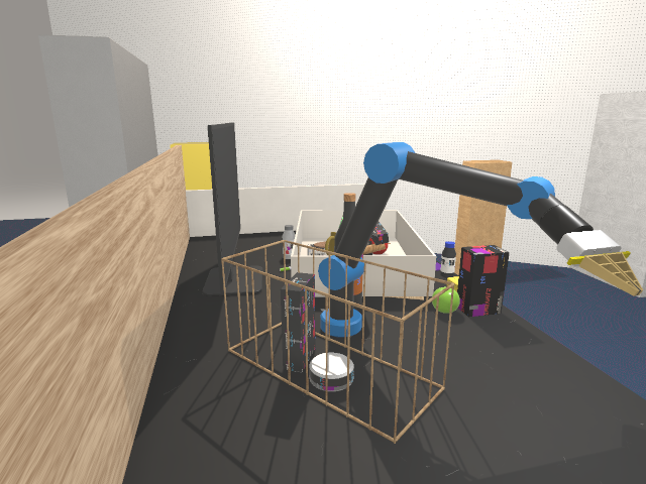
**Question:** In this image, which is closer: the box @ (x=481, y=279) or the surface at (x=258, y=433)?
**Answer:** the surface at (x=258, y=433)

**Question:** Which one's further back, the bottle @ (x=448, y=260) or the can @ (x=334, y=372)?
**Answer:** the bottle

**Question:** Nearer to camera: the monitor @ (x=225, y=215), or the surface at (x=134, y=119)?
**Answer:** the monitor @ (x=225, y=215)

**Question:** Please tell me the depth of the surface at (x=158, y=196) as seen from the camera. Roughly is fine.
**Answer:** around 105 centimeters

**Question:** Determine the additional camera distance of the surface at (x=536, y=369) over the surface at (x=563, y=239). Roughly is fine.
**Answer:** around 12 centimeters

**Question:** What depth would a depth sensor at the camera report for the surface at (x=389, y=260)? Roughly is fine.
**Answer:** around 115 centimeters

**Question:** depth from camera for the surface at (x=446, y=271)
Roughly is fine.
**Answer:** around 131 centimeters

